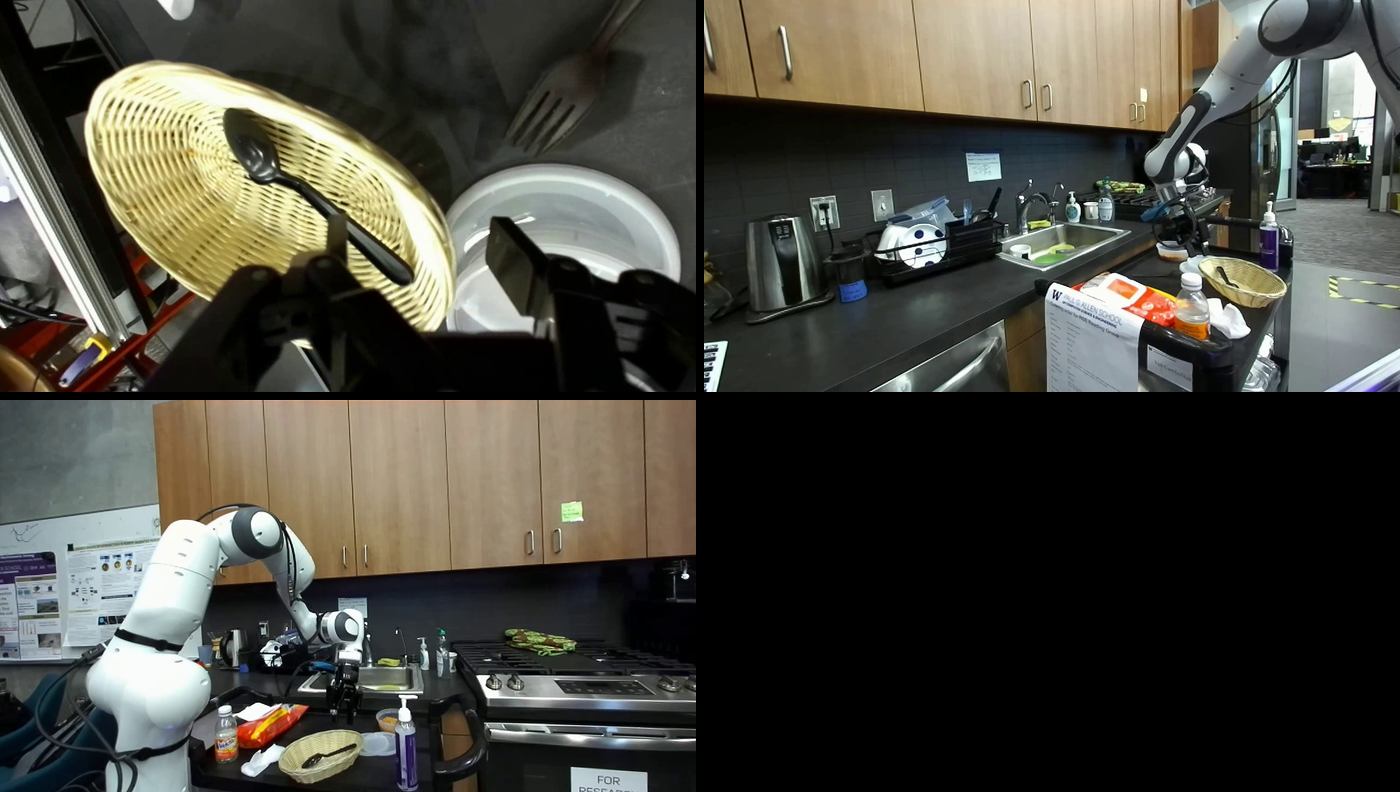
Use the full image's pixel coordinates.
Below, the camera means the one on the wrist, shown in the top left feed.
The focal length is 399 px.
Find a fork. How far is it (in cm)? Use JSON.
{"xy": [565, 97], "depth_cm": 17.8}
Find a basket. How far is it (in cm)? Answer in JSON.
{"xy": [163, 179], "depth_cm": 28.5}
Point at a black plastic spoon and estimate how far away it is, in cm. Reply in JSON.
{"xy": [321, 202], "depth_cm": 23.8}
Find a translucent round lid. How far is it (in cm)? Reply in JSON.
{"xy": [642, 217], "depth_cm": 19.4}
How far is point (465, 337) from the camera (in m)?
0.095
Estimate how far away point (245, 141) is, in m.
0.250
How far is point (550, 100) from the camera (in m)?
0.183
